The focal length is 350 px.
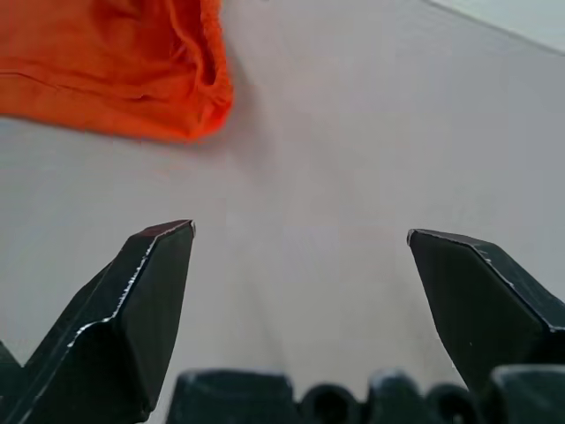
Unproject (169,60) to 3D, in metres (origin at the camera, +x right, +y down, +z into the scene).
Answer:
(-0.079, -0.109, 0.251)

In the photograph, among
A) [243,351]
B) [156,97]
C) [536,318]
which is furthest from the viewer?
[156,97]

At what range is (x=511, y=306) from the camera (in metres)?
0.061

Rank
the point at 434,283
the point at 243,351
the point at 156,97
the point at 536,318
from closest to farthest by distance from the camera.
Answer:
the point at 536,318 → the point at 434,283 → the point at 243,351 → the point at 156,97

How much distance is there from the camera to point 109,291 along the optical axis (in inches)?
2.37

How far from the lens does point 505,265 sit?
6.7 centimetres

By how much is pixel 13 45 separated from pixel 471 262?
34.6 centimetres

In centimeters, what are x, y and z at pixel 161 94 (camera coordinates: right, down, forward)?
(-8.0, -7.9, 23.6)

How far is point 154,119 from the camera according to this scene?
22.5cm

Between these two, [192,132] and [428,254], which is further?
[192,132]

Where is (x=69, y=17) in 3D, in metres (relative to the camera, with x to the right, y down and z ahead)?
(-0.167, -0.153, 0.272)

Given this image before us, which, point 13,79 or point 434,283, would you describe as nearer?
point 434,283

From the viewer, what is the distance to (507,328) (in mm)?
63

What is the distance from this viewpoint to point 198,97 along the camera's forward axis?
0.753 feet

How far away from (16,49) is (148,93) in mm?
128

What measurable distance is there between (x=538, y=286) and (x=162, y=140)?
221 millimetres

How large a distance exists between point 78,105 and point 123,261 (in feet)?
0.708

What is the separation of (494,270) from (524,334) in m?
0.012

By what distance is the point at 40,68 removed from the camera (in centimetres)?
25.7

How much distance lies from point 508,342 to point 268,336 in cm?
12.0

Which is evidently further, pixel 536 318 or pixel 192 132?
pixel 192 132

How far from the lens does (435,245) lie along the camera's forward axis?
0.286ft

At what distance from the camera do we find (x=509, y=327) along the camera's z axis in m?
0.062
